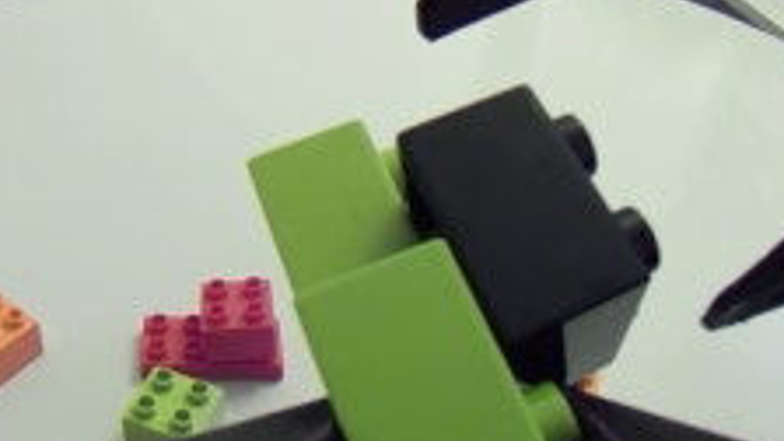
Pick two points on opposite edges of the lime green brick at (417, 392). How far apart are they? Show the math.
Actual size ≈ 1.9 cm
Edges: (343, 426), (499, 356)
Apparent size = √((499 - 343)² + (426 - 356)²) = 171 px
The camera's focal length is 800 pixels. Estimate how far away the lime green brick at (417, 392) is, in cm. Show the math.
Depth = focal length × actual size / apparent size = 800 × 1.9 / 171 = 8.9 cm
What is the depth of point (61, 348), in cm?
32.2
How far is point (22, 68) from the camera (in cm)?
52.9
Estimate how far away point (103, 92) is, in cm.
52.0
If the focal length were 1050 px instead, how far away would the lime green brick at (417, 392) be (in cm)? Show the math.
Depth = focal length × actual size / apparent size = 1050 × 1.9 / 171 = 11.7 cm
